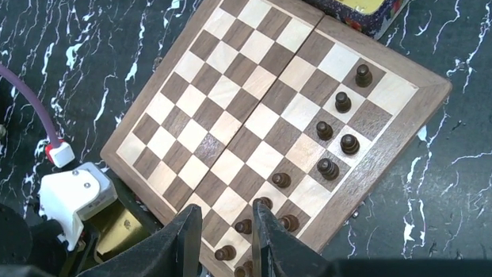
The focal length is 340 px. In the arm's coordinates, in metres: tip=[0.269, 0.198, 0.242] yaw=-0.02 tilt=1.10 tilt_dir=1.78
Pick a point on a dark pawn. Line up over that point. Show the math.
Dark pawn: at (349, 144)
Going straight down, the gripper lands at: (314, 222)
Offset right in the picture ~ 0.041 m
Offset up in the picture ~ 0.065 m
Picture right, in the arm's axes = (cos(yaw), sin(yaw)) = (cos(-0.02), sin(-0.02)) = (1.000, -0.020)
Picture up, in the arm's axes = (-sin(yaw), cos(yaw)) = (0.020, 1.000)
Move = offset right * picture right + offset up * picture up = 0.041 * (1.000, -0.020) + 0.065 * (0.020, 1.000) = (0.042, 0.064) m
Goal = tip + move = (0.269, 0.198) + (0.042, 0.064) = (0.311, 0.262) m
Length of the move = sqrt(0.042**2 + 0.064**2) = 0.077 m
Lined up to begin with (within 0.02 m)? 0.077 >= 0.02, so no
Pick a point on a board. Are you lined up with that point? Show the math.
Board: at (217, 129)
Going straight down, the gripper lands at: (314, 222)
Offset right in the picture ~ -0.102 m
Offset up in the picture ~ 0.103 m
Picture right, in the arm's axes = (cos(yaw), sin(yaw)) = (cos(-0.02), sin(-0.02)) = (1.000, -0.020)
Picture up, in the arm's axes = (-sin(yaw), cos(yaw)) = (0.020, 1.000)
Move = offset right * picture right + offset up * picture up = -0.102 * (1.000, -0.020) + 0.103 * (0.020, 1.000) = (-0.100, 0.105) m
Goal = tip + move = (0.269, 0.198) + (-0.100, 0.105) = (0.169, 0.303) m
Length of the move = sqrt((-0.100)**2 + 0.105**2) = 0.145 m
Lined up (within 0.02 m)? 0.145 >= 0.02, so no
